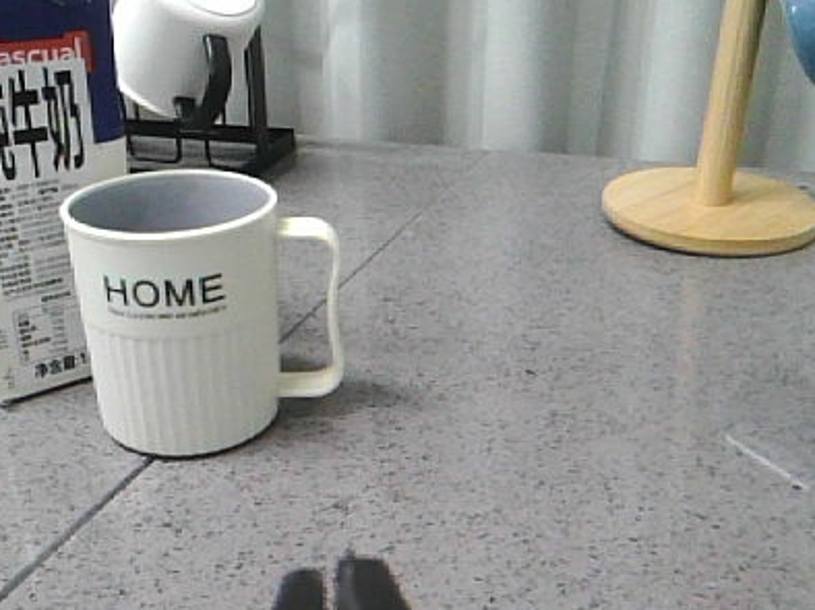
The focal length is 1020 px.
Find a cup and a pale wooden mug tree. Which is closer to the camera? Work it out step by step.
Cup: at (176, 249), depth ≈ 36.1 cm
Pale wooden mug tree: at (704, 207), depth ≈ 61.5 cm
Comparison: 36.1 < 61.5
Closer to the camera: cup
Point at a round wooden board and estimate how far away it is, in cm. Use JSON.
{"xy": [768, 218], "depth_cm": 59.7}
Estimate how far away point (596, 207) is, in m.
0.660
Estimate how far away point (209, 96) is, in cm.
64.3
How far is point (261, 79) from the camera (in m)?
0.742
